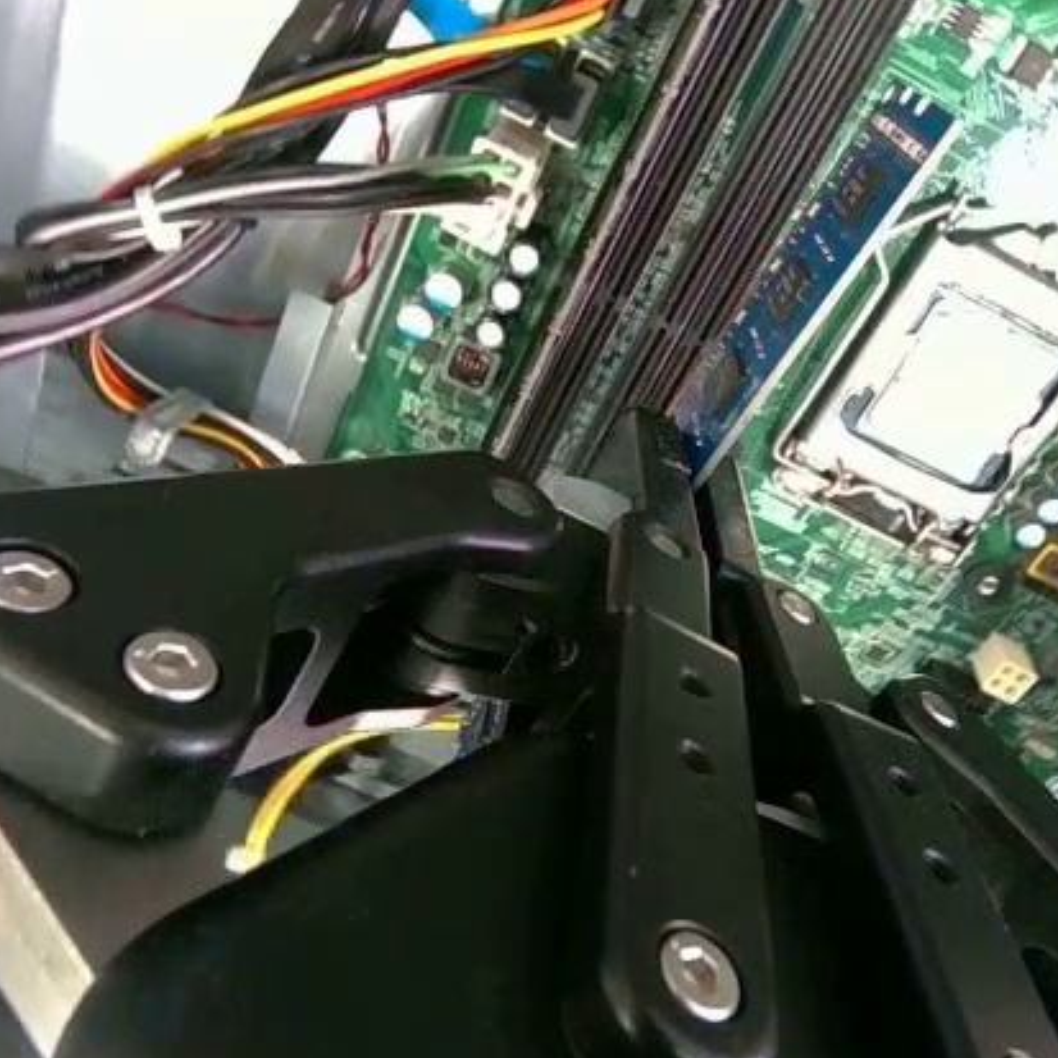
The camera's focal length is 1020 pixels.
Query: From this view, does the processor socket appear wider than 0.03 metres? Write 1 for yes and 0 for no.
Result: 1
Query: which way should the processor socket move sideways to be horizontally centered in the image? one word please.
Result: left
